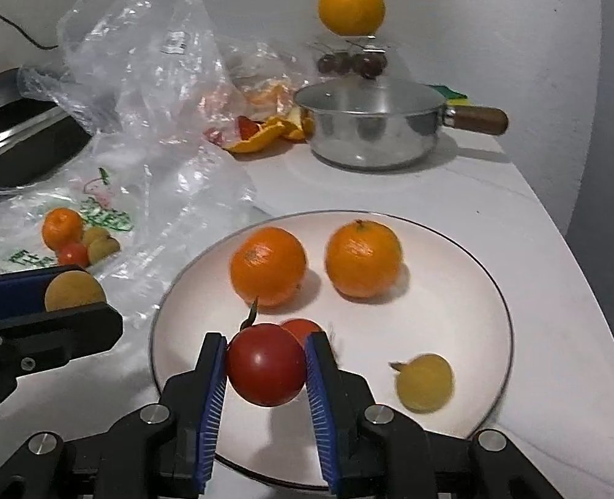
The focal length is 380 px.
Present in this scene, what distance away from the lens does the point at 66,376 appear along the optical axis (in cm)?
17.9

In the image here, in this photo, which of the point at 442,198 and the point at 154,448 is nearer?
the point at 154,448

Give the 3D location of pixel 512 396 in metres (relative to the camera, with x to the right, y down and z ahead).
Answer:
(0.107, 0.074, 0.162)

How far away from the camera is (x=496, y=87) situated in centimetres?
56.9

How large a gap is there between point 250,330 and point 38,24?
0.93 meters

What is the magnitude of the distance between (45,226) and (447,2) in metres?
0.65

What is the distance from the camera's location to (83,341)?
0.352 feet

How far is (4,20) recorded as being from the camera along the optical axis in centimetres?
57.4

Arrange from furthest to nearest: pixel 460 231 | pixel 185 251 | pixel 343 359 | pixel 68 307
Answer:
pixel 460 231 → pixel 185 251 → pixel 343 359 → pixel 68 307

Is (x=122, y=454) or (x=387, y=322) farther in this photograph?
(x=387, y=322)

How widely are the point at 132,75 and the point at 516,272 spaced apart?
434mm

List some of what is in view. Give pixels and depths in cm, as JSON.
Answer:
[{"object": "red tomato", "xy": [265, 364], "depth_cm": 10.7}, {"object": "small yellow fruit", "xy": [425, 382], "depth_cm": 14.6}, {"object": "steel pot", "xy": [371, 128], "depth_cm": 33.2}, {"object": "large orange", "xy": [351, 6], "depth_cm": 42.8}]

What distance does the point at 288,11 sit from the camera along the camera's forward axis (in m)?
0.56

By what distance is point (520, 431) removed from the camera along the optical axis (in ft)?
0.48

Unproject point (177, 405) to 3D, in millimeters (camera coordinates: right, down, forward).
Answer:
(-30, 38, 81)

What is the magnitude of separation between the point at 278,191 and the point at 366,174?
0.09 metres

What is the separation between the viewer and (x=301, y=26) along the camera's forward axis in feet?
1.87

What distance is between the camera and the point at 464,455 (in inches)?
2.72
